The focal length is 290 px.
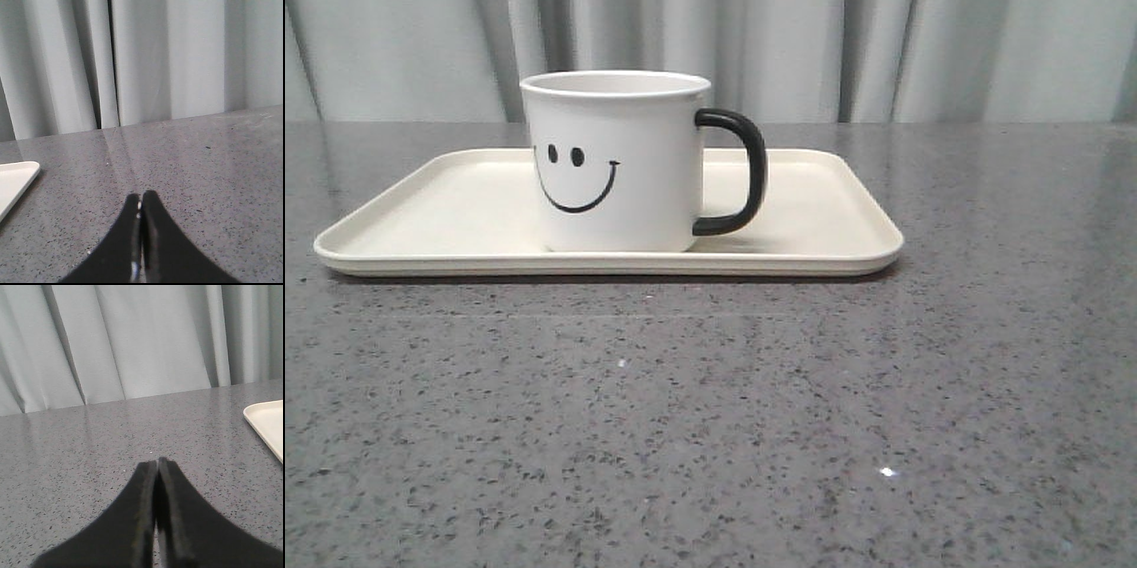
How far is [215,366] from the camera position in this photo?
2.020 feet

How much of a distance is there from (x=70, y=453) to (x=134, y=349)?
29.2 centimetres

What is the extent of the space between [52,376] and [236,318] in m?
0.405

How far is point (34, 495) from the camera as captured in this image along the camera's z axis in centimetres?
32.7

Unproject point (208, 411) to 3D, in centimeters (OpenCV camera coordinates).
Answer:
(11.3, -2.5, 48.1)

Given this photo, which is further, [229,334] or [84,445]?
[229,334]

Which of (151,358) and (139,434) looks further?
(151,358)

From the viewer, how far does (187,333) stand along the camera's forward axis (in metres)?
0.579

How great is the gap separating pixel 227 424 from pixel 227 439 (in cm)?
5.3

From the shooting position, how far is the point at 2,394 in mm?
648

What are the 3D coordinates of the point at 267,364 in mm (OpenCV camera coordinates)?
(284, -139, 635)

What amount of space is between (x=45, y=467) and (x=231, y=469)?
9.21 inches

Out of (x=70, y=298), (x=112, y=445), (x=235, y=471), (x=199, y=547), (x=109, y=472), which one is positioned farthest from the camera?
(x=70, y=298)

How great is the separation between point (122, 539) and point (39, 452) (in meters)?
0.399

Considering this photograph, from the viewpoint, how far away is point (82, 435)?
0.474m

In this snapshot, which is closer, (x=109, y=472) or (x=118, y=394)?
(x=109, y=472)

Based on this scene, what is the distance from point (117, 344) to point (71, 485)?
367 millimetres

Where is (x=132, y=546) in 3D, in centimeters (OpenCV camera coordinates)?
(-0.2, 2.5, 6.3)

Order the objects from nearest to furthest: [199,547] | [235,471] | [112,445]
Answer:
1. [199,547]
2. [235,471]
3. [112,445]

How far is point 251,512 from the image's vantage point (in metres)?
0.242

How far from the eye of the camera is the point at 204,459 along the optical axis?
33.5cm

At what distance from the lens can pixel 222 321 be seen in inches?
22.55

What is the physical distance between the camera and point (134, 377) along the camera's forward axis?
0.628m
